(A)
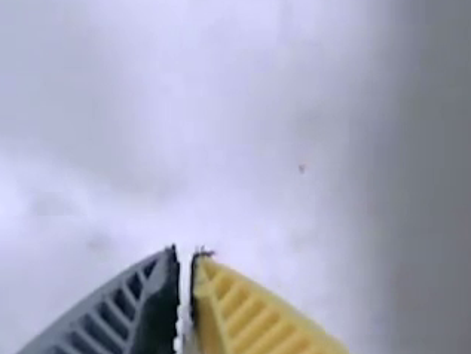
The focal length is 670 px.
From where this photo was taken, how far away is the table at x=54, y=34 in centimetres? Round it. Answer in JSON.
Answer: {"answer_cm": 14}
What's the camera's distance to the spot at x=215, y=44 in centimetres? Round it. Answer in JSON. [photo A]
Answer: {"answer_cm": 14}
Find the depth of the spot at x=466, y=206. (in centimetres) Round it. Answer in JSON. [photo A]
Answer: {"answer_cm": 15}
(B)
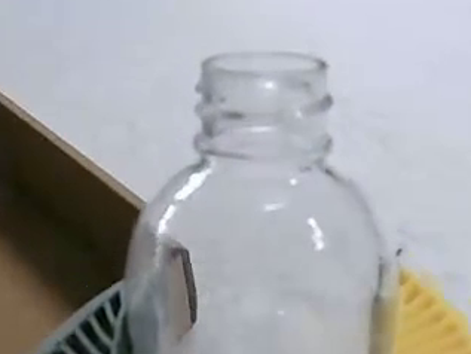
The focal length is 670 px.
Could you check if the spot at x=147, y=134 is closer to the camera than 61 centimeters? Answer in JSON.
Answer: {"answer": true}
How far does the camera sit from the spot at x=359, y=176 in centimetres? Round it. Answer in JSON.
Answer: {"answer_cm": 31}
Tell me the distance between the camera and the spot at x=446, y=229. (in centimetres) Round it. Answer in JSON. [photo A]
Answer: {"answer_cm": 16}
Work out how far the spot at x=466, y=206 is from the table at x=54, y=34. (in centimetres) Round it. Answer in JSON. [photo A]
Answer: {"answer_cm": 10}
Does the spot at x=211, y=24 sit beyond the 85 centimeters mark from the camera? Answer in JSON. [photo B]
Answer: {"answer": false}
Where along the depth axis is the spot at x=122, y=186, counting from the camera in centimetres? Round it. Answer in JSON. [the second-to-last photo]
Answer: {"answer_cm": 15}
